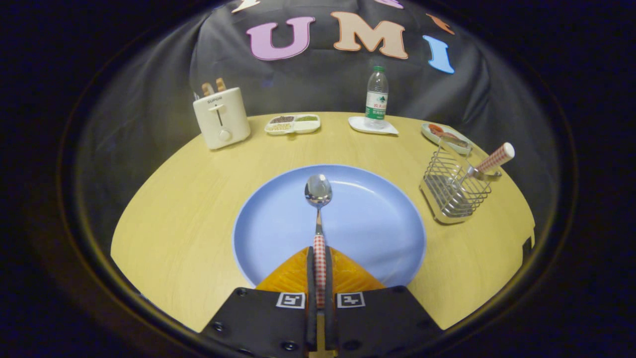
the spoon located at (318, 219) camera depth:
18.2 centimeters.
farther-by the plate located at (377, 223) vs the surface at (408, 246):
2.9 centimeters.
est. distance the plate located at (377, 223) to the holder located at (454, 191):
10.3 centimeters.
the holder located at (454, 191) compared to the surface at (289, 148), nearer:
The holder located at (454, 191).
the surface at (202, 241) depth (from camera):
15.8 centimeters.
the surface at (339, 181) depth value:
22.9 centimeters.
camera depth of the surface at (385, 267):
13.3 centimeters.
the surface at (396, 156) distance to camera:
31.5 centimeters.
